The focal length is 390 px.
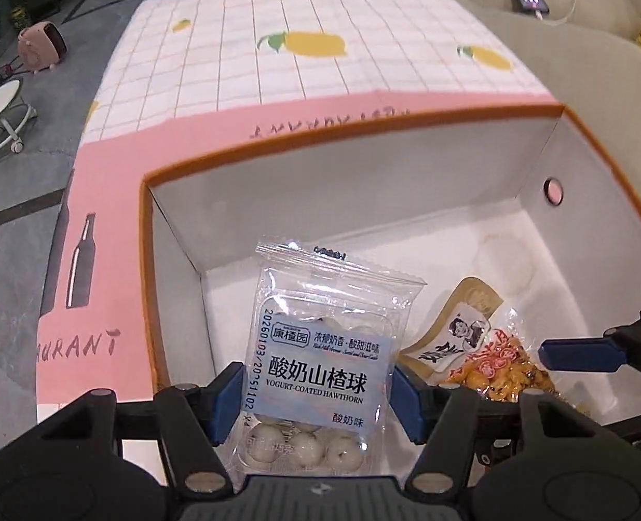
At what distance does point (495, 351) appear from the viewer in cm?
18.5

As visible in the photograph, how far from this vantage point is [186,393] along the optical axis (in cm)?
9.7

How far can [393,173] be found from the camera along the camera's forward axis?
252mm

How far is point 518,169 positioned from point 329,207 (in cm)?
16.0

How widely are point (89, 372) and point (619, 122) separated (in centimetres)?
68.8

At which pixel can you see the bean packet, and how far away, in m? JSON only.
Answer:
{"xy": [490, 357], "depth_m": 0.182}

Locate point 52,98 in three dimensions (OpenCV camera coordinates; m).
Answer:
(-1.036, -0.642, 1.143)

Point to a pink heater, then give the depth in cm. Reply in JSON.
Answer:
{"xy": [41, 46], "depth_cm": 118.0}

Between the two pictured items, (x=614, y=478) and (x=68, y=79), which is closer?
(x=614, y=478)

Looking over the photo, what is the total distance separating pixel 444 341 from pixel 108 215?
0.306 meters

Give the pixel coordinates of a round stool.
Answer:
[0,119]

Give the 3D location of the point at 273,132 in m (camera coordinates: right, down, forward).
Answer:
(-0.046, -0.128, 0.371)

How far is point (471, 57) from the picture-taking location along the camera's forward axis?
1.492 ft

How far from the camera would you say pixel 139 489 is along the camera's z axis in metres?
0.052

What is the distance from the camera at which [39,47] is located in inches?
46.44

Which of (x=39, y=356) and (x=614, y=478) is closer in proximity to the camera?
(x=614, y=478)

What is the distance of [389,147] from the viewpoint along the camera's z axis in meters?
0.230

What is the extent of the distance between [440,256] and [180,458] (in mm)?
263

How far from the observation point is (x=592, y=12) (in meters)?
0.607

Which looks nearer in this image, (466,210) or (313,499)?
(313,499)
